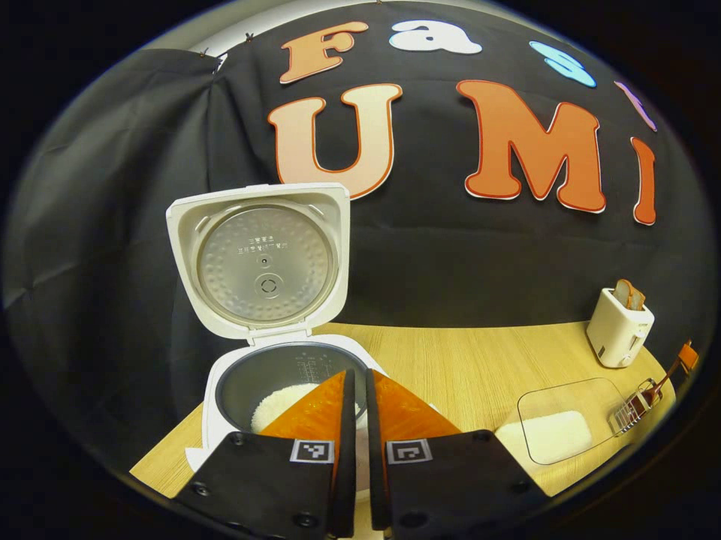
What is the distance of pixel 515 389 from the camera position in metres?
0.372

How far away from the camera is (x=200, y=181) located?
590 mm

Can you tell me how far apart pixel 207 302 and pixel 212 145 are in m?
0.651

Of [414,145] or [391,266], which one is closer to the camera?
[414,145]

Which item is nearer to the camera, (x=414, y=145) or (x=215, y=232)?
(x=215, y=232)

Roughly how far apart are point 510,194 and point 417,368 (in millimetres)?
479

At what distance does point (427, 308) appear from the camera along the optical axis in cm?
59.6

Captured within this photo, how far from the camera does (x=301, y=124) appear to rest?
46.8 centimetres

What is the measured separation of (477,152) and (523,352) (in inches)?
21.41

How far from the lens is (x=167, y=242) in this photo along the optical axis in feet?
1.718

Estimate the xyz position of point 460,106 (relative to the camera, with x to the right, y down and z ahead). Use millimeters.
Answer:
(201, -375, 345)

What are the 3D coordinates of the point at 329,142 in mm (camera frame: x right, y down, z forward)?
(-68, -323, 464)

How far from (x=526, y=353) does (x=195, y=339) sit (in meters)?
0.936

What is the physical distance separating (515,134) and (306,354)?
61.6 cm

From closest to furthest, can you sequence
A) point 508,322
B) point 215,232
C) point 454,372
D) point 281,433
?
point 281,433 < point 215,232 < point 454,372 < point 508,322

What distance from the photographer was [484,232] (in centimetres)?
45.9

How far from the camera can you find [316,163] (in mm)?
494

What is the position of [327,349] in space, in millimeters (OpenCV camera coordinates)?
(-52, 143, 356)

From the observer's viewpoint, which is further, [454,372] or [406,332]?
[406,332]

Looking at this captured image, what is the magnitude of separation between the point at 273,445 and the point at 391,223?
0.488 meters

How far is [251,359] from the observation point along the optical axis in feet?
1.043

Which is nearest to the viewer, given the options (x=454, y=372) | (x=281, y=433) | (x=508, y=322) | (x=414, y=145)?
(x=281, y=433)

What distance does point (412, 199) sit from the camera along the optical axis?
0.464 meters
